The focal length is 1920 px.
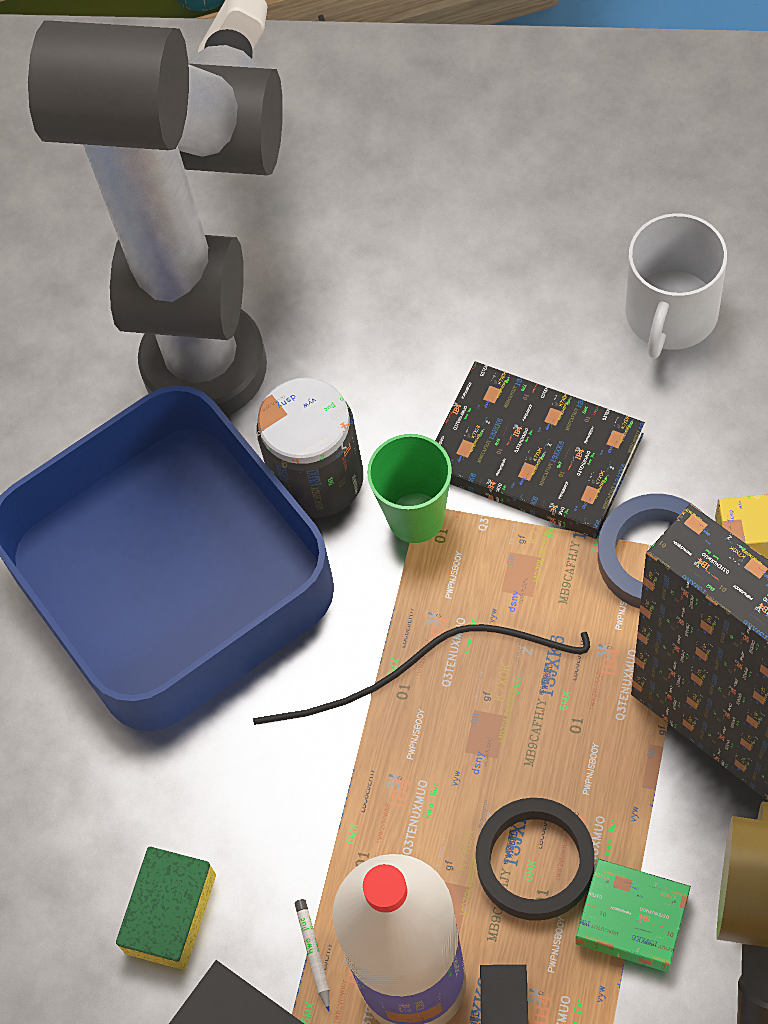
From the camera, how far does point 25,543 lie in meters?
1.80

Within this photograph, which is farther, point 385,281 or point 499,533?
point 385,281

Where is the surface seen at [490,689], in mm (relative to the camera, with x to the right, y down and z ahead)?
(95, 158, 1707)

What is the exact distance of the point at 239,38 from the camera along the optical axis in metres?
1.77

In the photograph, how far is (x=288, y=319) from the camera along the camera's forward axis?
1.89m

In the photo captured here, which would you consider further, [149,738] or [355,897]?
[149,738]

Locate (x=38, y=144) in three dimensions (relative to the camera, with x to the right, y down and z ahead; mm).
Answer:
(-362, -385, 2010)

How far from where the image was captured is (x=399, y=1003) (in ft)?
4.81

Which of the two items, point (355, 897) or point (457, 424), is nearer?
point (355, 897)

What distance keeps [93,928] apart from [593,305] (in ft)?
2.48

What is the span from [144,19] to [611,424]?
0.71 meters

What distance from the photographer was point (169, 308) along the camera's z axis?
66.94 inches

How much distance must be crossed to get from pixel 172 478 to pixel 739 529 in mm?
532

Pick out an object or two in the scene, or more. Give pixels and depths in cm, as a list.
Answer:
- bin (164, 556): 178.7 cm
- bottle (401, 940): 135.3 cm

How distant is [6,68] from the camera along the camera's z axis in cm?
205.7

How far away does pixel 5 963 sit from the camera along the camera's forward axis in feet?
5.37

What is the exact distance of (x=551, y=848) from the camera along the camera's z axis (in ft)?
5.38

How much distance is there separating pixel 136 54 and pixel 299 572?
0.53 metres
